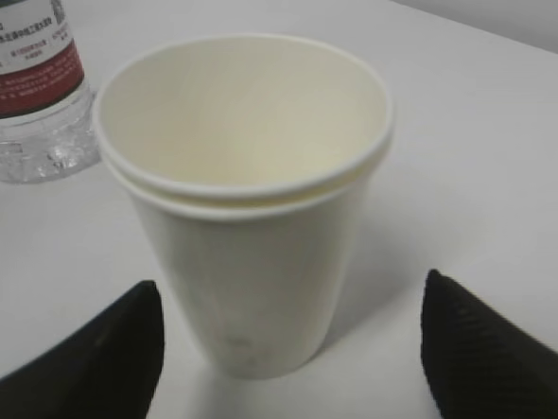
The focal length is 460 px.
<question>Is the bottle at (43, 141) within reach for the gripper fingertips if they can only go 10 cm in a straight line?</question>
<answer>no</answer>
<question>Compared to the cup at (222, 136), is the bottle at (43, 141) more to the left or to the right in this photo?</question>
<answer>left</answer>
